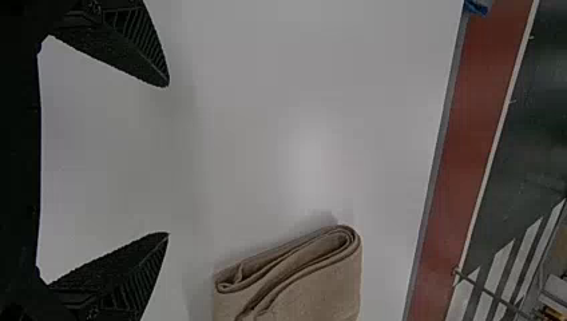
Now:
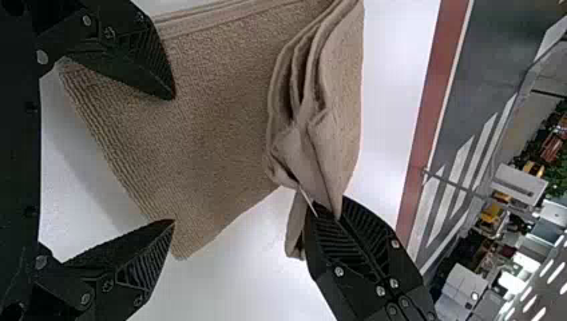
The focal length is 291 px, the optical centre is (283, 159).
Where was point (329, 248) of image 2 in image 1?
out of view
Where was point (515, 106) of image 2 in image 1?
[563, 215]
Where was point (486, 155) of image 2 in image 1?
[531, 262]
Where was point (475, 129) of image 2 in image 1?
[515, 233]
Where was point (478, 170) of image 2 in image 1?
[522, 279]
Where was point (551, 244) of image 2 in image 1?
out of view
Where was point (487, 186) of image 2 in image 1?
[535, 300]
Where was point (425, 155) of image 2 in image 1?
[457, 254]
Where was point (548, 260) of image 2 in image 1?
out of view
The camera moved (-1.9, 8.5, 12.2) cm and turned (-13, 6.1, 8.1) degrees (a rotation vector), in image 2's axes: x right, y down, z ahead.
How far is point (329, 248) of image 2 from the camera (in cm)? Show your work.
In image 1: out of view, so can't triangulate
Depth by eye ≈ 18.4 cm
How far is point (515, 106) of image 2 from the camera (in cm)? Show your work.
In image 1: (563, 215)
Lens distortion: small
Without the rotation = (563, 215) rotated by (13, -6.1, -8.1) degrees = (508, 112)
Disparity in x = 508 − 515 = -7 px, too small to triangulate
Depth by eye ≈ 516.6 cm
